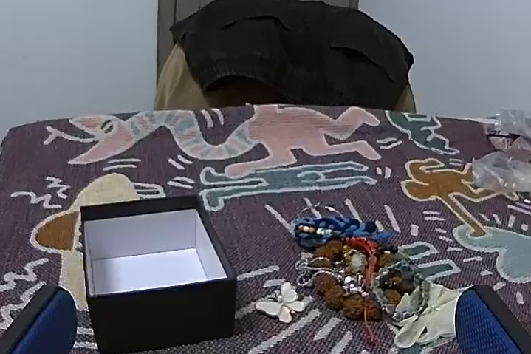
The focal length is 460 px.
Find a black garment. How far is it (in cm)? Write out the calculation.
Location: (314, 52)
Opposite edges: (172, 36), (411, 66)
Span in the image = sqrt((411 - 172)^2 + (66 - 36)^2) = 241 px
Real span: about 50.0 cm
Distance from the camera = focal length * real span / span in the image = 460 * 50.0 / 241 = 95.4 cm
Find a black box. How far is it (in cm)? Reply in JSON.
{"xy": [158, 273], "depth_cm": 38.1}
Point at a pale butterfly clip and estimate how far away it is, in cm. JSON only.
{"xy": [286, 303], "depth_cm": 36.0}
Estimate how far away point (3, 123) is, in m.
1.72
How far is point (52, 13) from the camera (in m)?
1.60
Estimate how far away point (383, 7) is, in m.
1.78
